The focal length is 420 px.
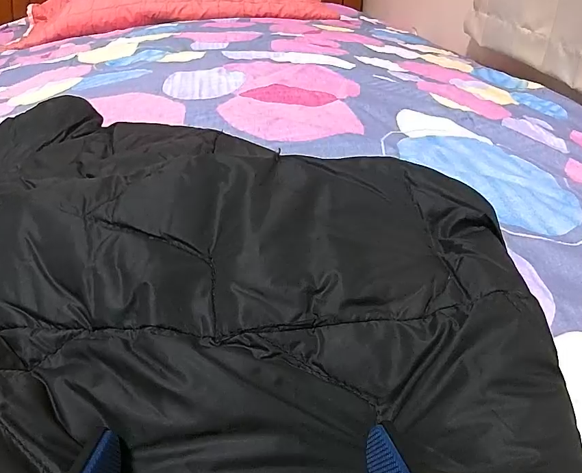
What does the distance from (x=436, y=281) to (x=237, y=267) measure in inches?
2.63

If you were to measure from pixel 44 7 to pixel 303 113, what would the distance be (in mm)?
1333

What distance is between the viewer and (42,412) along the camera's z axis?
94 mm

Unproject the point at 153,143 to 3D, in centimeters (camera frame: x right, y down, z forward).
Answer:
(-7.3, -5.3, 21.9)

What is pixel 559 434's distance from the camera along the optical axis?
92 millimetres

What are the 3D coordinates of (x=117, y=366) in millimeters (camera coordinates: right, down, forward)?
(-49, 36, 108)

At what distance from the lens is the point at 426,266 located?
142 mm

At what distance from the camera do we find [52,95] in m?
0.41

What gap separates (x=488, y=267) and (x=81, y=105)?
0.27 m

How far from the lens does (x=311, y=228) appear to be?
0.486ft

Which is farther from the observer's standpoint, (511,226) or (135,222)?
(511,226)

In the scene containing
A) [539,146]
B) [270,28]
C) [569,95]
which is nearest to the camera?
[539,146]

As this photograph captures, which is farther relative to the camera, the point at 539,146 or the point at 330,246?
the point at 539,146

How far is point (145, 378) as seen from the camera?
106 mm

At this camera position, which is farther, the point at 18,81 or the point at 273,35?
the point at 273,35

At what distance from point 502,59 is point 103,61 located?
706mm

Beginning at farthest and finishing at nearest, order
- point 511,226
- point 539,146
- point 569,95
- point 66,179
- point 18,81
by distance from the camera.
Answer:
point 569,95, point 18,81, point 539,146, point 511,226, point 66,179

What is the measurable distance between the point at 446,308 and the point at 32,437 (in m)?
0.13

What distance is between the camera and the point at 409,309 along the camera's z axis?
0.13 meters

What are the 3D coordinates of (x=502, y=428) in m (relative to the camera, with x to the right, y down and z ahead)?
(0.059, 0.048, 0.096)

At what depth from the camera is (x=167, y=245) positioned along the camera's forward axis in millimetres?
140

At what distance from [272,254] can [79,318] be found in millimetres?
67

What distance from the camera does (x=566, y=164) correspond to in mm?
331
